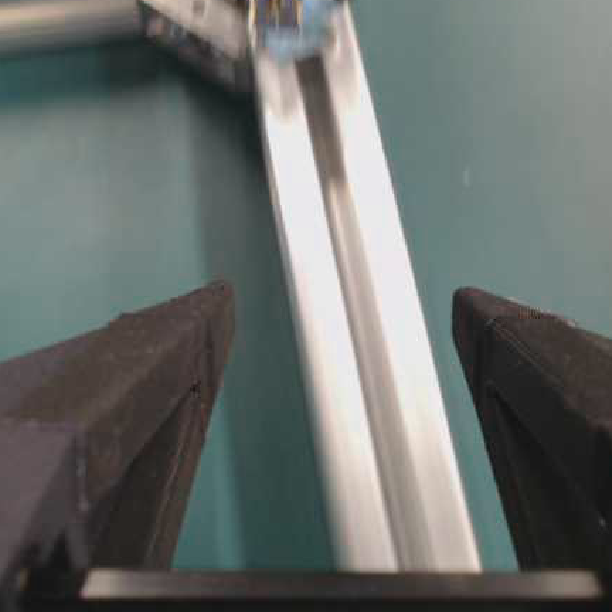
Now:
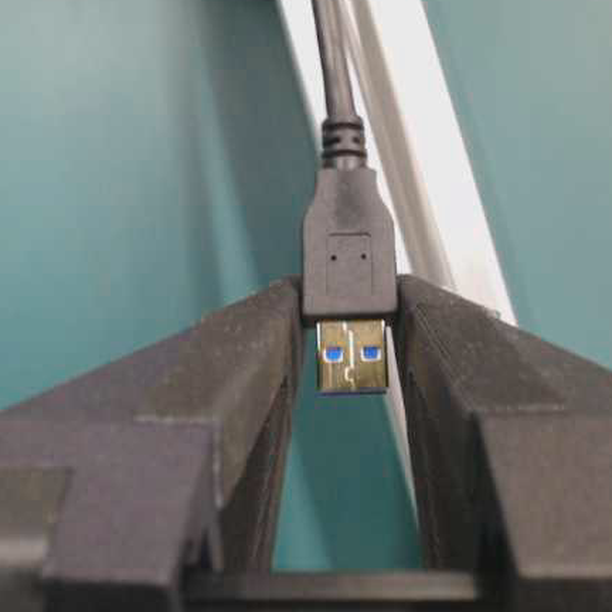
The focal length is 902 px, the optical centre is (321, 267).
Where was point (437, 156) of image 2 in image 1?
[407, 358]
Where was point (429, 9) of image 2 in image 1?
[408, 235]
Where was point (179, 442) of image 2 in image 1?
on the gripper
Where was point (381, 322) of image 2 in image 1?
moved
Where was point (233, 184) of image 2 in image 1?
hidden
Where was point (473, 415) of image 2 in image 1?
on the gripper
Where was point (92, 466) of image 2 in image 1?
on the gripper
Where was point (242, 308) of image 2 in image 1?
on the gripper
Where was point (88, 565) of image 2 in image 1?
on the gripper
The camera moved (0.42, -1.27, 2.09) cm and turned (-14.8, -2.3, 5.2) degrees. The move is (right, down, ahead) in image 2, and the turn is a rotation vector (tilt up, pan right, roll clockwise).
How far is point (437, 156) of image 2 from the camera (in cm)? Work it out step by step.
Same point in image 1: (407, 358)
Lens distortion: small
Corrected for the turn = (407, 358) rotated by (14.8, 2.3, -5.2) degrees = (442, 114)
Disparity in y = 114 − 156 = -42 px
Pixels from centre = 114 − 267 = -153 px
Depth = (focal length × move down − pixels from centre × move ahead) / disparity = (902 × (-1.27) − (-153) × 2.09) / (-42) = (-1145.54 − (-319.77)) / (-42) = -825.77 / (-42) = 19.7 cm
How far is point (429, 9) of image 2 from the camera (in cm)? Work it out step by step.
Same point in image 1: (408, 235)
Lens distortion: small
Corrected for the turn = (408, 235) rotated by (14.8, 2.3, -5.2) degrees = (435, -16)
Disparity in y = -16 − 9 = -25 px
Pixels from centre = -16 − 267 = -283 px
Depth = (focal length × move down − pixels from centre × move ahead) / disparity = (902 × (-1.27) − (-283) × 2.09) / (-25) = (-1145.54 − (-591.47)) / (-25) = -554.07 / (-25) = 22.2 cm
